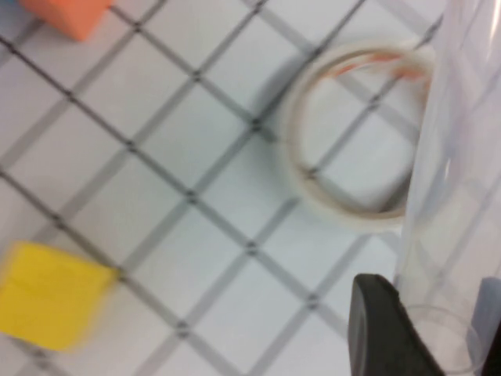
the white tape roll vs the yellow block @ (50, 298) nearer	the yellow block
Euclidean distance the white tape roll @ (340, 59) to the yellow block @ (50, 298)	7in
